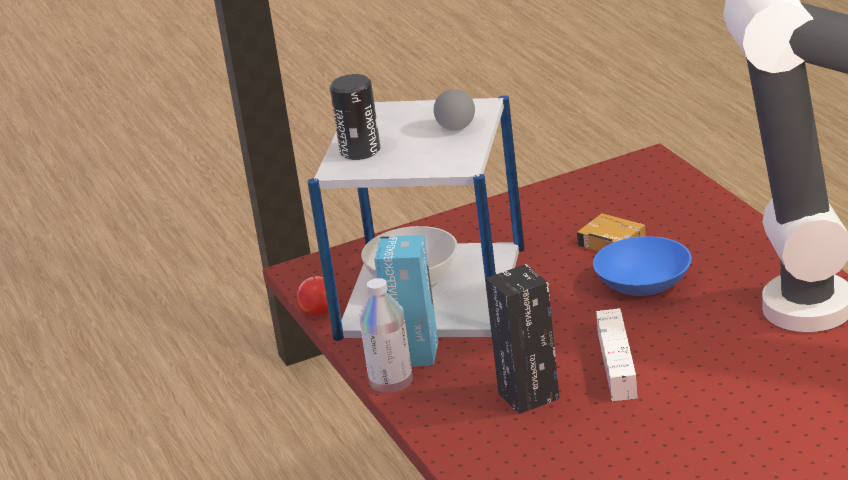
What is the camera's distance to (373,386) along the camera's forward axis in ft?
9.545

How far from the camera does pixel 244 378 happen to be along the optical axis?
4602 mm

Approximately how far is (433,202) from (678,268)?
2246mm

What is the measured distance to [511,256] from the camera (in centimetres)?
319.9

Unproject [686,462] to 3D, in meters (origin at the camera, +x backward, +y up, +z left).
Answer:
(-2.654, -0.314, -0.370)

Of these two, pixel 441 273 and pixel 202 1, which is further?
pixel 202 1

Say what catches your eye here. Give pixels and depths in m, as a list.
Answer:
- box (410, 292): 2.890 m

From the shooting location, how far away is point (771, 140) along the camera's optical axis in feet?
9.155

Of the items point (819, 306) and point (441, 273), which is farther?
point (441, 273)

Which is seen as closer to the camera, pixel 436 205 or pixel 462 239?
pixel 462 239

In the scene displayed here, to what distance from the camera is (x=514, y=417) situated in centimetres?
280.2

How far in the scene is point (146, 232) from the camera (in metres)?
5.343

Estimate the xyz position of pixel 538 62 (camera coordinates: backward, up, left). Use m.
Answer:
(-6.066, 0.572, -0.369)

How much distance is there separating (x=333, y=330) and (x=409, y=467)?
121.3 cm

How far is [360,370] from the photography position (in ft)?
9.730

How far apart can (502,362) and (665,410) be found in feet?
0.822

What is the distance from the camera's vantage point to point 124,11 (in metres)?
6.908

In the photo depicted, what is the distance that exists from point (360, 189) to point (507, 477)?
737 mm
